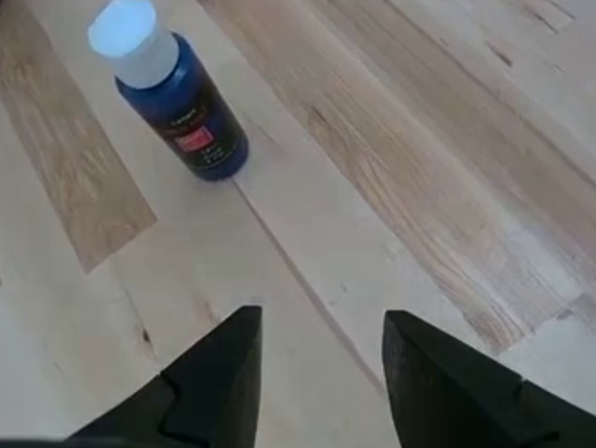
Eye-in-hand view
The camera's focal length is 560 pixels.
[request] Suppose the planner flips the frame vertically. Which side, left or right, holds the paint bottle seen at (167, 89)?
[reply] left
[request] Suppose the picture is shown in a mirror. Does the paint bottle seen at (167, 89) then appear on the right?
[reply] yes
